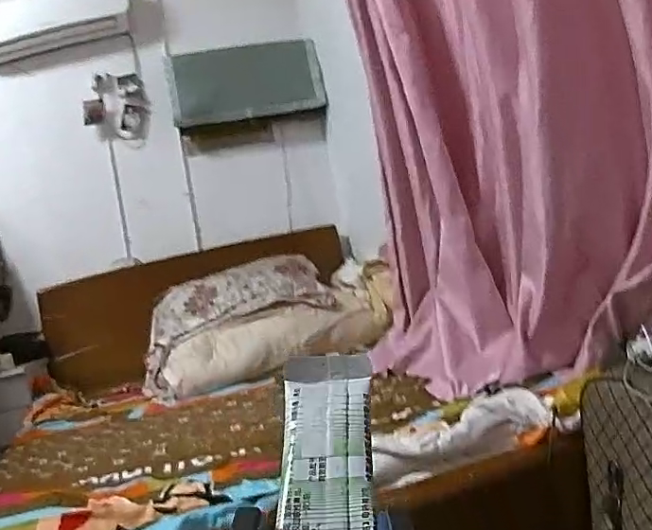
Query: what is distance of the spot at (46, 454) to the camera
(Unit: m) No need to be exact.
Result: It's 1.4 metres away.
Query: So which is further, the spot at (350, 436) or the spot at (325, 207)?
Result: The spot at (325, 207) sits farther back.
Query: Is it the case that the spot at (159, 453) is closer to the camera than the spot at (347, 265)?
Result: yes
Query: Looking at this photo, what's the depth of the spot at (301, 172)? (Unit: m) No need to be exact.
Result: 2.8 metres.
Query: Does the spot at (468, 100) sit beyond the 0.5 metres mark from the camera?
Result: yes
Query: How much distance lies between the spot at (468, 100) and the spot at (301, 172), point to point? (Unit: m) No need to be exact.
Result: approx 1.5 metres
